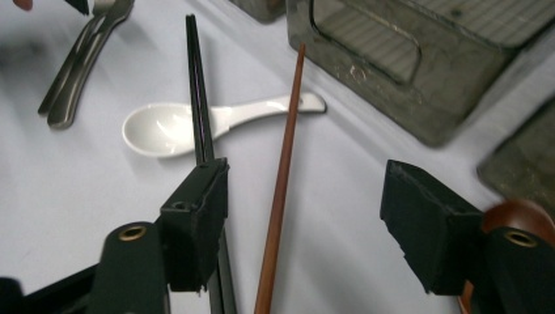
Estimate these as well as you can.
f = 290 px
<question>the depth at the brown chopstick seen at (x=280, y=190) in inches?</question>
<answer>6.7</answer>
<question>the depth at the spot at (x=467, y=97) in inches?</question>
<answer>5.5</answer>
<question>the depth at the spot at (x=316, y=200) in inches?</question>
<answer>6.6</answer>
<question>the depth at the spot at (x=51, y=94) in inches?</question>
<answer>9.2</answer>
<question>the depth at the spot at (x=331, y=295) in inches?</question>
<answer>5.6</answer>
